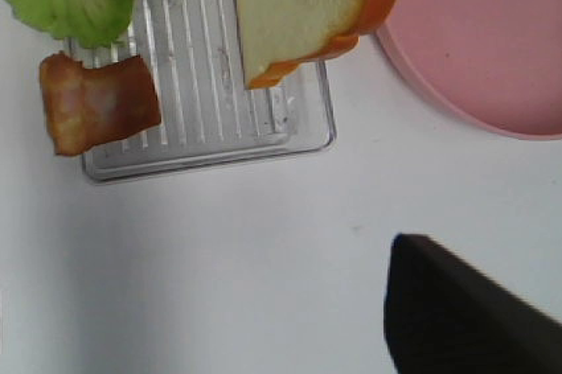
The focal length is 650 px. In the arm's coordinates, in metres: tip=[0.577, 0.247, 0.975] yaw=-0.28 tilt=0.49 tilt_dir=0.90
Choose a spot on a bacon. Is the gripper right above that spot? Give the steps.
Bacon: at (98, 106)
Where the gripper would land: (89, 209)
Offset right in the picture ~ 0.003 m
Offset up in the picture ~ 0.057 m
Picture right, in the arm's axes = (cos(yaw), sin(yaw)) = (cos(-0.28), sin(-0.28)) = (0.961, -0.276)
Picture up, in the arm's axes = (-sin(yaw), cos(yaw)) = (0.276, 0.961)
Move = offset right * picture right + offset up * picture up = 0.003 * (0.961, -0.276) + 0.057 * (0.276, 0.961) = (0.019, 0.054) m
Goal = tip + move = (0.577, 0.247) + (0.019, 0.054) = (0.596, 0.301) m
Distance to move = sqrt(0.019**2 + 0.054**2) = 0.057 m
Lined up (within 0.02 m)? 0.057 >= 0.02, so no
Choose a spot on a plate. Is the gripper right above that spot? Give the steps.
Plate: at (497, 31)
Where the gripper would land: (89, 209)
Offset right in the picture ~ 0.255 m
Offset up in the picture ~ 0.114 m
Picture right, in the arm's axes = (cos(yaw), sin(yaw)) = (cos(-0.28), sin(-0.28)) = (0.961, -0.276)
Picture up, in the arm's axes = (-sin(yaw), cos(yaw)) = (0.276, 0.961)
Move = offset right * picture right + offset up * picture up = 0.255 * (0.961, -0.276) + 0.114 * (0.276, 0.961) = (0.277, 0.039) m
Goal = tip + move = (0.577, 0.247) + (0.277, 0.039) = (0.854, 0.286) m
Distance to move = sqrt(0.277**2 + 0.039**2) = 0.280 m
Lined up (within 0.02 m)? 0.280 >= 0.02, so no
